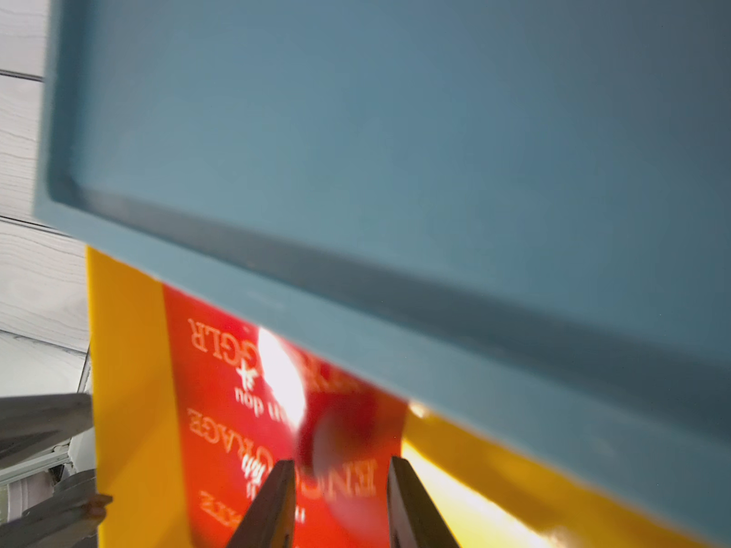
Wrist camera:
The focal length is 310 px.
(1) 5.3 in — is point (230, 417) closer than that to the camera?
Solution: yep
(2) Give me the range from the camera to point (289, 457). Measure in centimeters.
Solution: 9.1 cm
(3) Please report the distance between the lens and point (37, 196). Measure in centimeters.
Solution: 6.6 cm
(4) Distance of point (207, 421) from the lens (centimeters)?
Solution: 9.9 cm
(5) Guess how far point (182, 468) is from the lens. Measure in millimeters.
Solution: 106 mm
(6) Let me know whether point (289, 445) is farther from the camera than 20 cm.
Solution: nope
